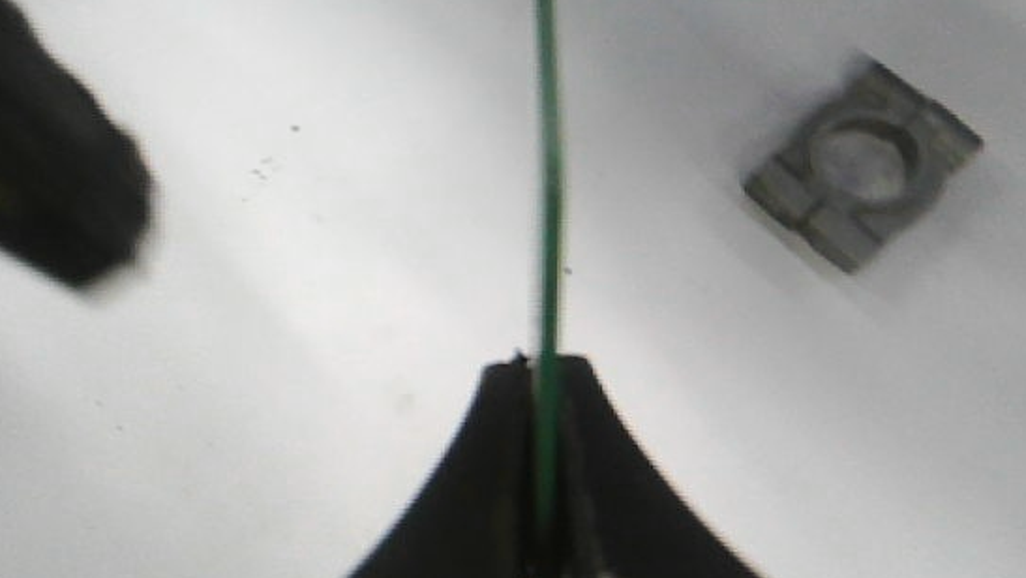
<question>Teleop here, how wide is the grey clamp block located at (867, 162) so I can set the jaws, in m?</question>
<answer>0.05</answer>
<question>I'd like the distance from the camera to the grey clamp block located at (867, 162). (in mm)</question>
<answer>251</answer>
